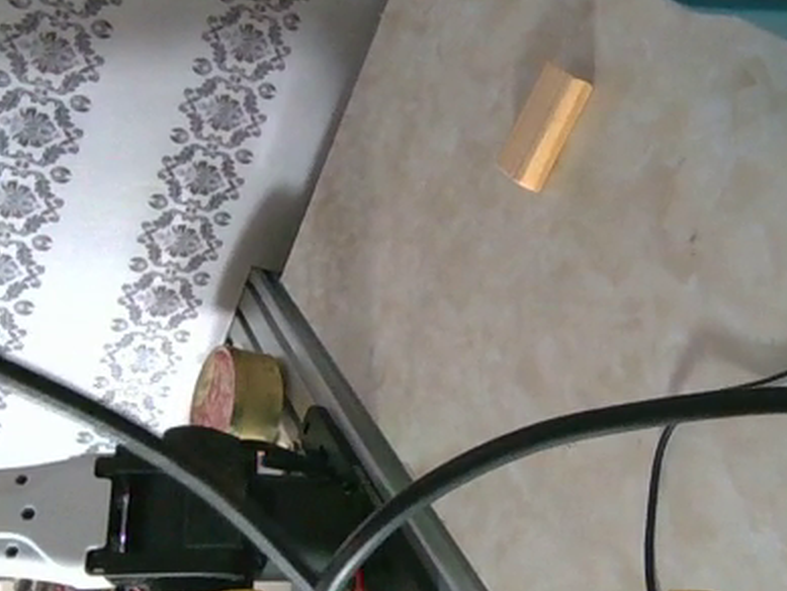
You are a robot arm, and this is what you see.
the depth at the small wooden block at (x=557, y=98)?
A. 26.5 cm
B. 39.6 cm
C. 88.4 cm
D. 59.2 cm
B. 39.6 cm
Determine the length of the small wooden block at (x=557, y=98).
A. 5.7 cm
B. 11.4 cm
A. 5.7 cm
